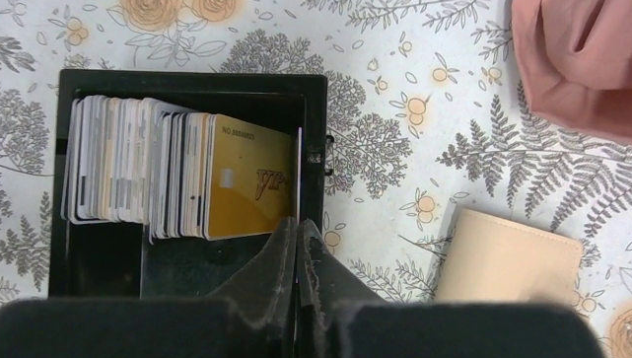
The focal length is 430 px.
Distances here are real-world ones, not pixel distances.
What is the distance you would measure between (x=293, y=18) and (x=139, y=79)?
0.117m

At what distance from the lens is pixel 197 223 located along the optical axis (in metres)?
0.180

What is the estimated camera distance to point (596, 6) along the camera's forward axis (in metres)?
0.238

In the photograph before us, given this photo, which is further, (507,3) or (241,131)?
(507,3)

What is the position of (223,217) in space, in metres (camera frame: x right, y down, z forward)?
(-0.041, 0.017, 0.188)

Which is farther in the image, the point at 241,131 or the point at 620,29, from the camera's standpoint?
the point at 620,29

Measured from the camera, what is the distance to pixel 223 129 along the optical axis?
7.28 inches

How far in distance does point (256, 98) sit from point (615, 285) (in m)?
0.242

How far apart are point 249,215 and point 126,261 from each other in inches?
3.10

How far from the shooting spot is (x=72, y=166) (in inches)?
7.04

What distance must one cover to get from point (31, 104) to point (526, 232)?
1.015 feet

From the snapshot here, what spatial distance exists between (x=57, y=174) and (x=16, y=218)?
11.1 cm

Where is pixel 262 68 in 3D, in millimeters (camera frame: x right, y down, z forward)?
(-33, -68, 262)

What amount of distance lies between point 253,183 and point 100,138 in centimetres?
7.1

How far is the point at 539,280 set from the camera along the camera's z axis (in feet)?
0.808

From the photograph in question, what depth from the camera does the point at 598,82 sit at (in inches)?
9.43

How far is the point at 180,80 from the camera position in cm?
18.2

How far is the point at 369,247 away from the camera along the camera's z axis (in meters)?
0.261

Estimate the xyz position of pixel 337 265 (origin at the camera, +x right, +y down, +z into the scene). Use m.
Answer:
(0.005, 0.020, 0.101)

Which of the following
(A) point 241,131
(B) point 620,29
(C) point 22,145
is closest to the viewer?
(A) point 241,131

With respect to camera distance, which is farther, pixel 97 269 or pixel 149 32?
pixel 149 32

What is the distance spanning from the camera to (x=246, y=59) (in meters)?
0.262

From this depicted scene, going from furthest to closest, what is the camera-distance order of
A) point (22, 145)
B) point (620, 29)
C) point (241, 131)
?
1. point (22, 145)
2. point (620, 29)
3. point (241, 131)
